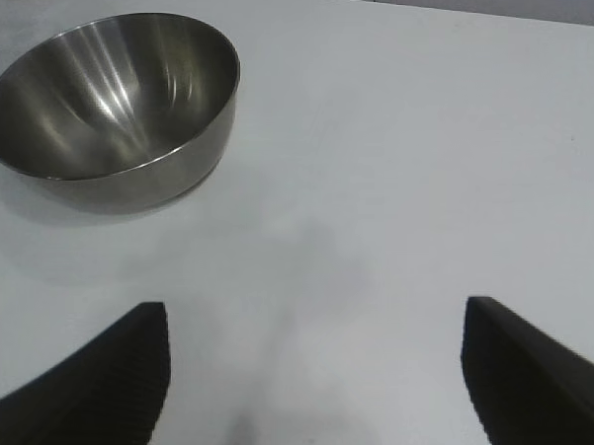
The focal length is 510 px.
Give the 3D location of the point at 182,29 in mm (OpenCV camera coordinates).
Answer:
(-110, -187, 487)

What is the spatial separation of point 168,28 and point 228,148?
0.130 meters

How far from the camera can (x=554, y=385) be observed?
8.2cm

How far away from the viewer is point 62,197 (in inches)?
15.69

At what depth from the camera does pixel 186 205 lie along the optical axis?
44.6 centimetres

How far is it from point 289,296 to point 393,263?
0.087m

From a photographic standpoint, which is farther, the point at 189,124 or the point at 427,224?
the point at 189,124

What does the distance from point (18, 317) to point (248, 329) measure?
16.9 cm

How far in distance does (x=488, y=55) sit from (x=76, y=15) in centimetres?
51.9

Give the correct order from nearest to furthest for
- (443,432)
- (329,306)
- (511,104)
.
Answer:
(443,432) → (329,306) → (511,104)

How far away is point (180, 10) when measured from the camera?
66.4 cm

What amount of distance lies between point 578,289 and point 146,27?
1.452ft

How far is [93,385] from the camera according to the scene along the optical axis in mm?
85

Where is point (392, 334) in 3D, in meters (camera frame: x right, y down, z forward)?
(0.068, 0.080, 0.361)

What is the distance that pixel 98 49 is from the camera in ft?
1.584

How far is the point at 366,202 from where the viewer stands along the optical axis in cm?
44.1

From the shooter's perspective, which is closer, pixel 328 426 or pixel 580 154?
pixel 328 426

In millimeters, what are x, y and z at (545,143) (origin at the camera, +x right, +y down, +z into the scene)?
(237, -76, 482)

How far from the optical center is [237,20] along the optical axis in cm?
64.6

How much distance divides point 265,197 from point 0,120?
0.221 metres

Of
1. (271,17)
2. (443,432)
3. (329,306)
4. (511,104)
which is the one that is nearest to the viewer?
(443,432)

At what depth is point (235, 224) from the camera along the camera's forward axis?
0.430m

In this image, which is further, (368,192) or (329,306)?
(368,192)
